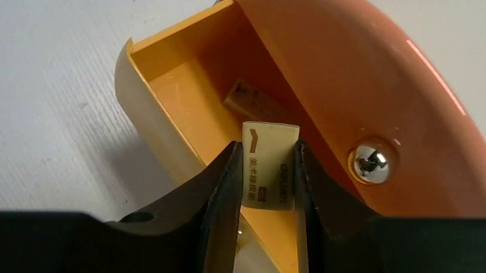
Estimate the left/right move needed to align the gripper with the tan block near (250, 102). Measure in meters.
left: 0.018

What is the Euclidean distance from the gripper fingertips to the white eraser near (269, 169)? Measure in meters.
0.013

The tan block near (250, 102) — how far ahead of the fingertips along the approach axis? Measure in meters.
0.085

